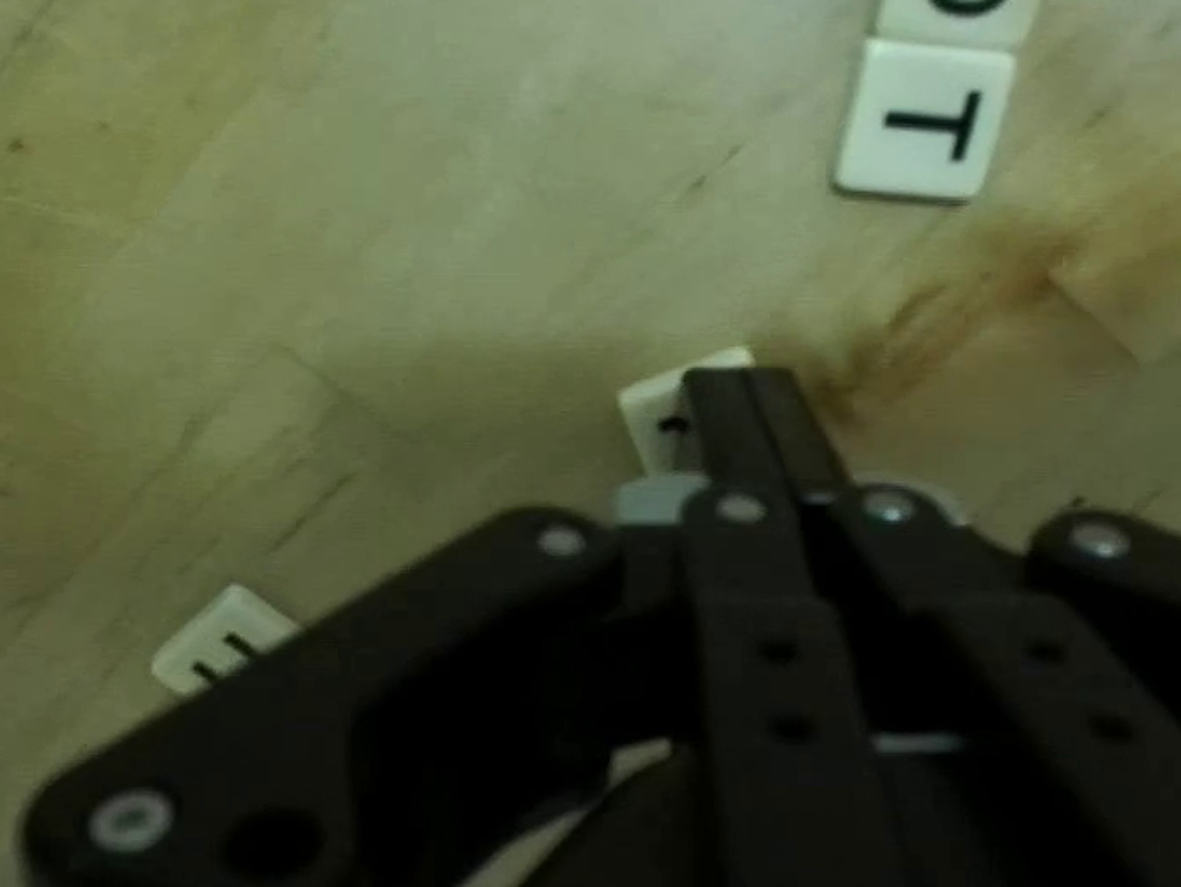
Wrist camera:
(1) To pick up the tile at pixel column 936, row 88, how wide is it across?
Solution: 19 millimeters.
